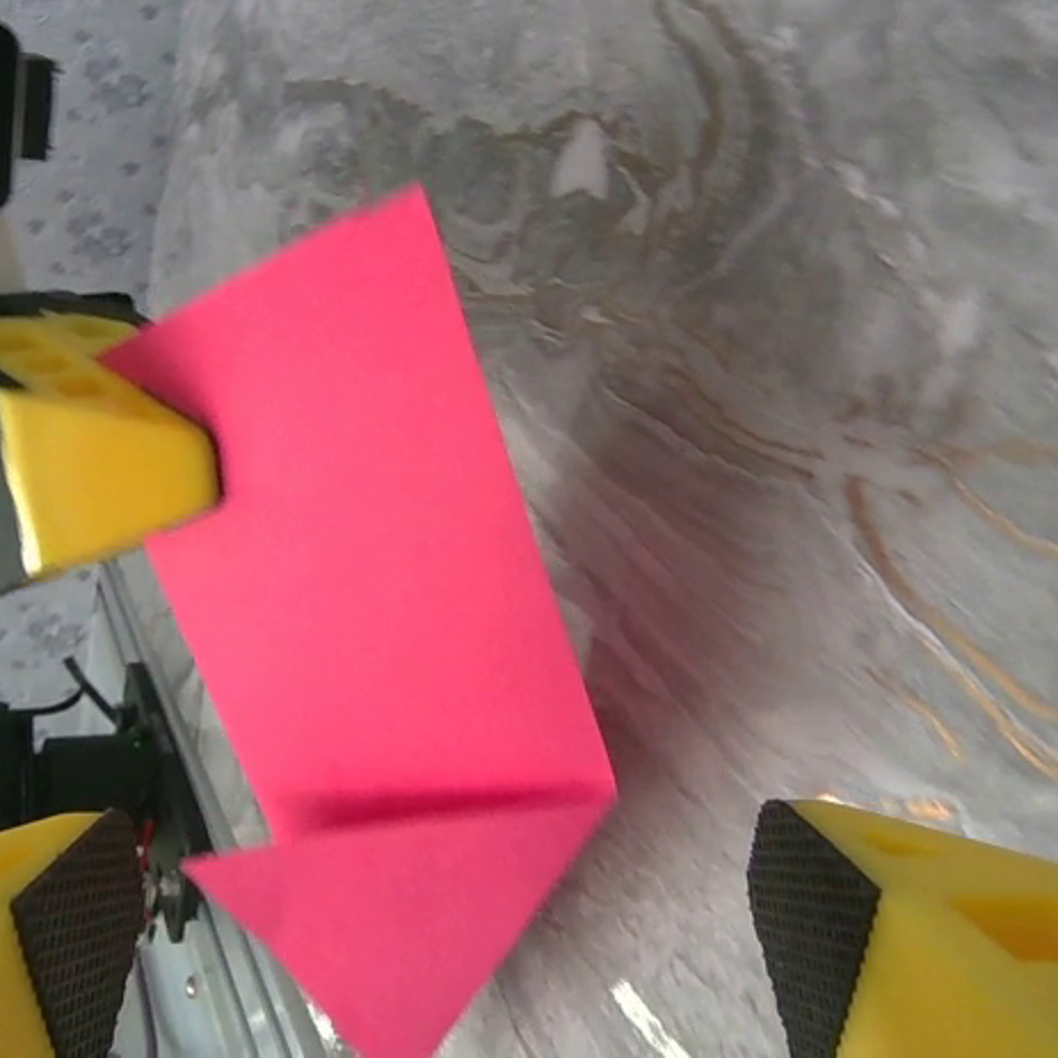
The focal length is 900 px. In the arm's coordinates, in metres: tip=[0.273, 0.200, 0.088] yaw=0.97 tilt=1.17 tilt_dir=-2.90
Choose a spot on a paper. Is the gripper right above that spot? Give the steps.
Paper: at (364, 602)
Going straight down, the gripper lands at: (898, 799)
Gap right in the picture ≈ -0.054 m
Gap up in the picture ≈ 0.033 m
Picture right, in the arm's axes = (cos(yaw), sin(yaw)) = (cos(0.97), sin(0.97)) = (0.565, 0.825)
Picture up, in the arm's axes = (-sin(yaw), cos(yaw)) = (-0.825, 0.565)
Move = gap right · picture right + gap up · picture up = -0.054 · (0.565, 0.825) + 0.033 · (-0.825, 0.565) = (-0.058, -0.026) m
New position = tip + move = (0.273, 0.200) + (-0.058, -0.026) = (0.215, 0.174) m
Length of the move = √((-0.058)² + (-0.026)²) = 0.064 m
Lined up (within 0.02 m)? 0.064 ≥ 0.02, so no
